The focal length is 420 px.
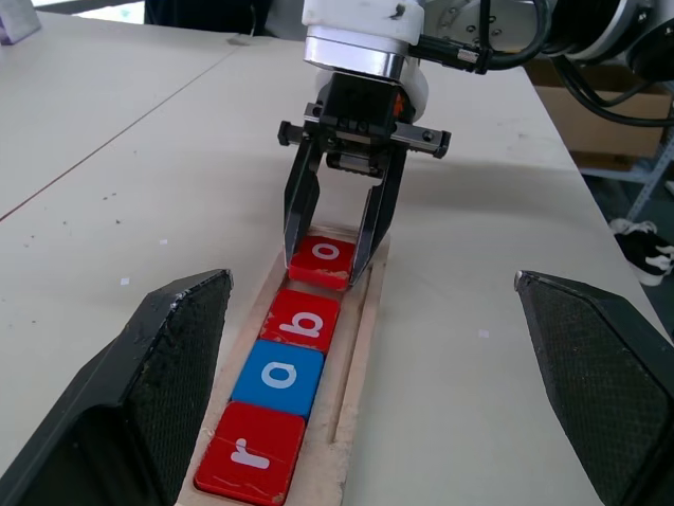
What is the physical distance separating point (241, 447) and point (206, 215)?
0.516ft

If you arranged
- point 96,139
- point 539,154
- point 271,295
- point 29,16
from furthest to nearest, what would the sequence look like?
point 29,16 > point 539,154 > point 96,139 > point 271,295

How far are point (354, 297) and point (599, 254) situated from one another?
6.69 inches

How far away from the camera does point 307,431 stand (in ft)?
0.517

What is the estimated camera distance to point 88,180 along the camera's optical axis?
28.5 centimetres

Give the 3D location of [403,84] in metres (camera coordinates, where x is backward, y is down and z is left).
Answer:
(-0.198, -0.081, -0.032)

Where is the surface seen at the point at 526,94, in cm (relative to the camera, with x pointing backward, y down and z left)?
(-49.1, -19.0, -22.7)

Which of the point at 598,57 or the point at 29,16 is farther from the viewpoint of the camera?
the point at 29,16

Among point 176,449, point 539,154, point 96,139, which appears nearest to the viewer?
point 176,449

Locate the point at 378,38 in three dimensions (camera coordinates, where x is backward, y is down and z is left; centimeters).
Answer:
(-15.9, -8.3, -1.6)

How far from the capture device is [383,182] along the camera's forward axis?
0.725 ft

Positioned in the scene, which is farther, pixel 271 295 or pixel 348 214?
pixel 348 214

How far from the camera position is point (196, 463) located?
0.146 m

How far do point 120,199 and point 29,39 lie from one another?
43.0 cm

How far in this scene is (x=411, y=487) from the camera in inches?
5.86

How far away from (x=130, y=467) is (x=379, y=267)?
0.600ft

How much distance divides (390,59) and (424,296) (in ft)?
0.394

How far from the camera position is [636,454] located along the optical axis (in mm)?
61

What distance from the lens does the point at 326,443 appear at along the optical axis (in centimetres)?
15.5

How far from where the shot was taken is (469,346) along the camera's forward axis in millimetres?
200

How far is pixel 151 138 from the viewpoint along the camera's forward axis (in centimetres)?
33.8

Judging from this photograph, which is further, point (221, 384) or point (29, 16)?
point (29, 16)

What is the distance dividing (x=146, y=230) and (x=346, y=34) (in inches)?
6.46
